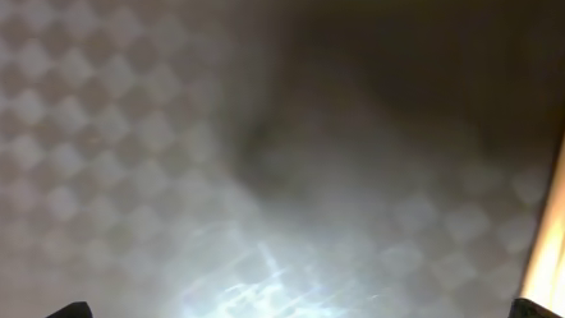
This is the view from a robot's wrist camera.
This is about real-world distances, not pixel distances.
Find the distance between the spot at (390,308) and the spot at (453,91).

approximately 0.081 meters

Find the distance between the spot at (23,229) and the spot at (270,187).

approximately 0.108 meters

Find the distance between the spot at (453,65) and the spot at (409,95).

approximately 0.017 meters

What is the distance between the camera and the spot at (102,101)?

approximately 0.163 meters

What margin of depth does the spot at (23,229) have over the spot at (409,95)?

approximately 0.035 meters

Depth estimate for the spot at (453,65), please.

approximately 0.137 meters

